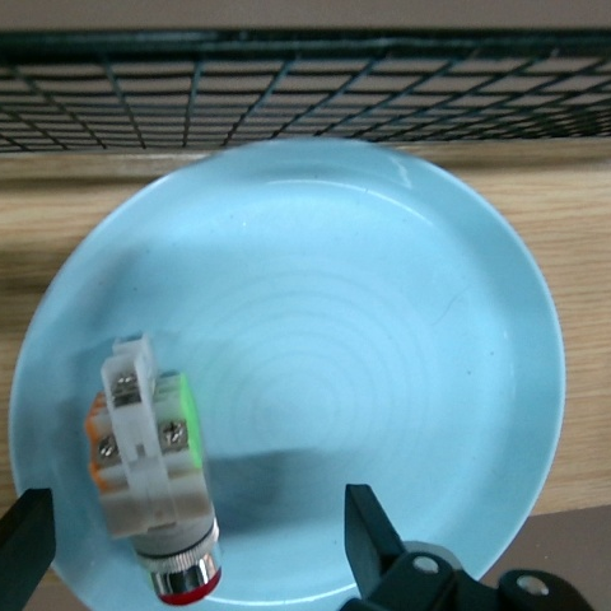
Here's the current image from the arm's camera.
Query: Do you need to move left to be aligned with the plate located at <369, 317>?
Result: no
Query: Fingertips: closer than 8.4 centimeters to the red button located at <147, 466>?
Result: yes
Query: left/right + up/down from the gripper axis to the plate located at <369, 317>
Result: right 58 millimeters and up 59 millimeters
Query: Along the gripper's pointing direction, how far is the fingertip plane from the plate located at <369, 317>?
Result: 13 millimeters
